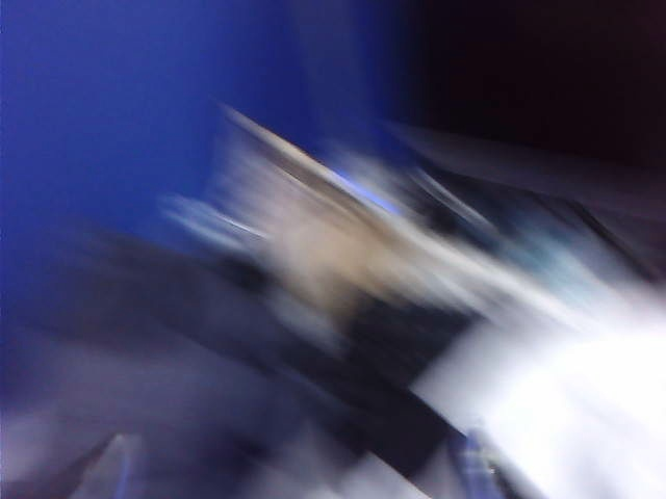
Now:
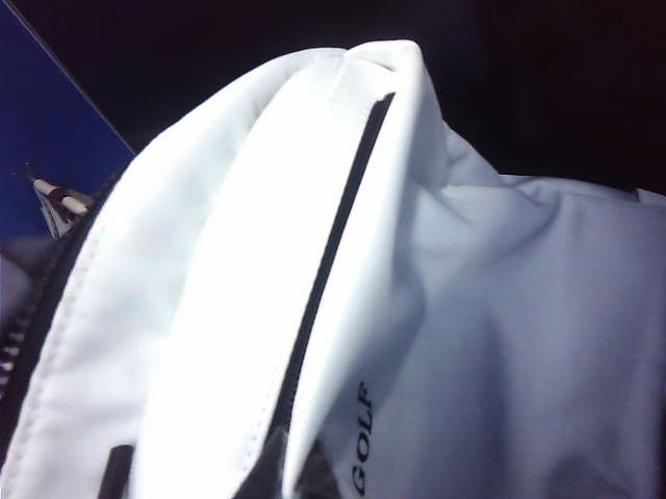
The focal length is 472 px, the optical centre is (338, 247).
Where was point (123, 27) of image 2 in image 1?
out of view
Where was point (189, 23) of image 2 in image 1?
out of view
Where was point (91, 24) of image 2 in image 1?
out of view
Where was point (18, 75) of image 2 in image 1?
out of view
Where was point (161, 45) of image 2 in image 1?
out of view
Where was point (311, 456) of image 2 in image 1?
on the gripper
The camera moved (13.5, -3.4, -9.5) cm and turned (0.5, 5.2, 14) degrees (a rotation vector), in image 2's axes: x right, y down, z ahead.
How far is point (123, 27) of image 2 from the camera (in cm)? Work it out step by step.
In image 1: out of view, so can't triangulate
Depth ~ 33.7 cm
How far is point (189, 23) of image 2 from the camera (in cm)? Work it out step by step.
In image 1: out of view, so can't triangulate
Depth ~ 30.8 cm
